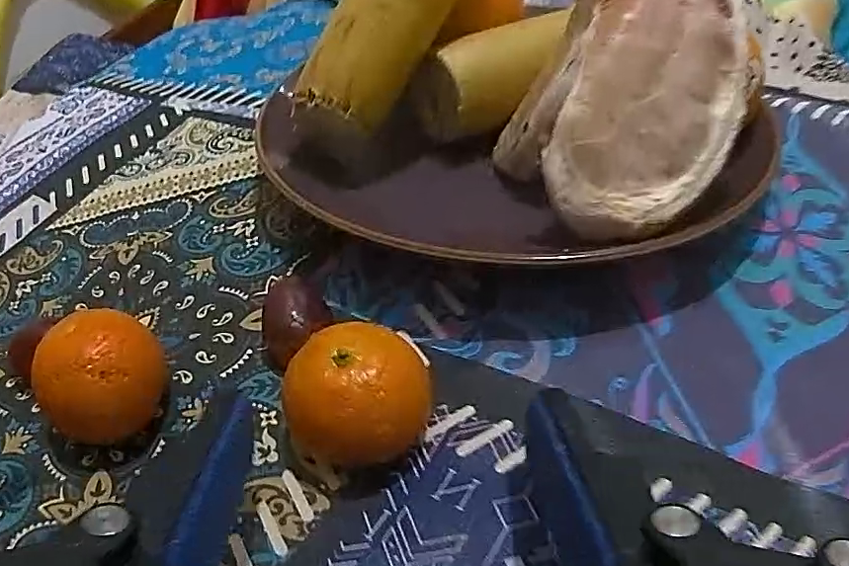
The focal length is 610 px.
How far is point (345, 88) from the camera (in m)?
0.186
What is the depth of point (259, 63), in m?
0.311
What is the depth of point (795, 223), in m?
0.175
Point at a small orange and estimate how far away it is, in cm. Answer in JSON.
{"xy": [355, 392], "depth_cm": 12.2}
